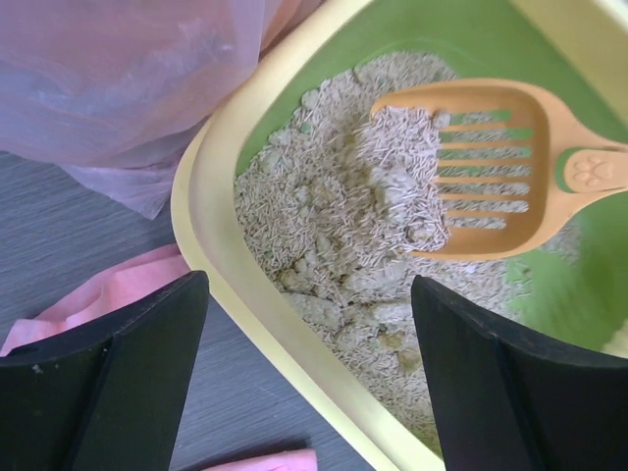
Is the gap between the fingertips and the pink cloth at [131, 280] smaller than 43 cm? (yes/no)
yes
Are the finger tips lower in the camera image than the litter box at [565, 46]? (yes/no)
yes
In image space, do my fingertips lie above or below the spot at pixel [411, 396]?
above
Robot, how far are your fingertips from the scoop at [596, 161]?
14.9 cm
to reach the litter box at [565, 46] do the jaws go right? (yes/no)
yes
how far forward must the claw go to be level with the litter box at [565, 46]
15.4 cm
